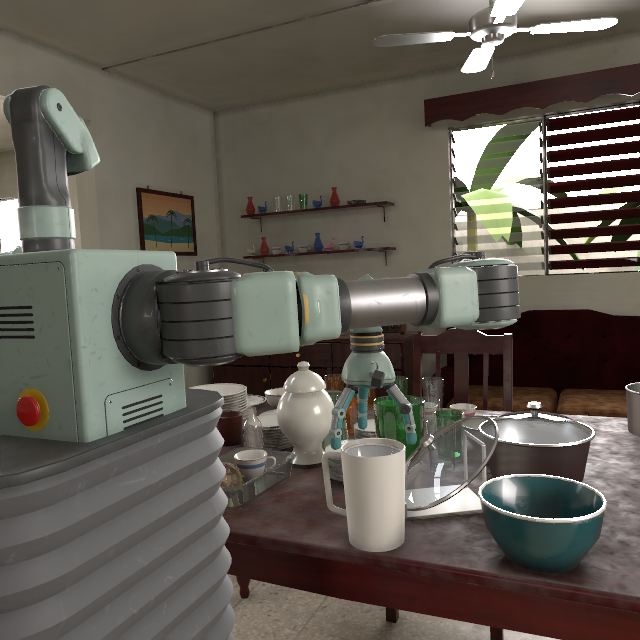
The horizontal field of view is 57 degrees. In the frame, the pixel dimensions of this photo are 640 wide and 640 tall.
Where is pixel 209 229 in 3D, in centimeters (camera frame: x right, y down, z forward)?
(-89.7, -73.4, 474.5)

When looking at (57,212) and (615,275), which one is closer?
(57,212)

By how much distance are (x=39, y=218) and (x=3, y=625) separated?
43.5 cm

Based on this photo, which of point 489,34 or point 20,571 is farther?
point 489,34

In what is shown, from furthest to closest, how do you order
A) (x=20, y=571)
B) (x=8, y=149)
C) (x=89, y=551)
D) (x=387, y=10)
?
1. (x=8, y=149)
2. (x=387, y=10)
3. (x=89, y=551)
4. (x=20, y=571)

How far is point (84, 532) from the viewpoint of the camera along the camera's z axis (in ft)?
1.94

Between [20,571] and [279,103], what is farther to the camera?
[279,103]

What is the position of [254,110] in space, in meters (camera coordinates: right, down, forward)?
(-0.521, -1.666, 4.650)

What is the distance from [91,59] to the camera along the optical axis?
355.1cm

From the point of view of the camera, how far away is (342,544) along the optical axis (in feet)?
3.43

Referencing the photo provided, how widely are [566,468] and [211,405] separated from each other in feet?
2.74

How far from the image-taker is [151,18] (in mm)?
3035

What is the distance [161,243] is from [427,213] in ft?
6.27

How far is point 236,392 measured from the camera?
1887 mm

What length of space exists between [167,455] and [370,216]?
3.79 metres

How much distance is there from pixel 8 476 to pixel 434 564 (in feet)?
2.28

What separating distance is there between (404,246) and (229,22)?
1.89 meters

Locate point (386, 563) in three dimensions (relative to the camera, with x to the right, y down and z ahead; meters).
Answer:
(0.113, 0.413, 0.993)

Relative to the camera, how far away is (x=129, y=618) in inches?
25.00

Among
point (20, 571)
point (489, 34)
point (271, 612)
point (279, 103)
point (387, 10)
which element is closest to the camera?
point (20, 571)

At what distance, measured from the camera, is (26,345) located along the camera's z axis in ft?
2.08

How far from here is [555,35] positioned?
139.03 inches

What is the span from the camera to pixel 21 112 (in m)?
0.69
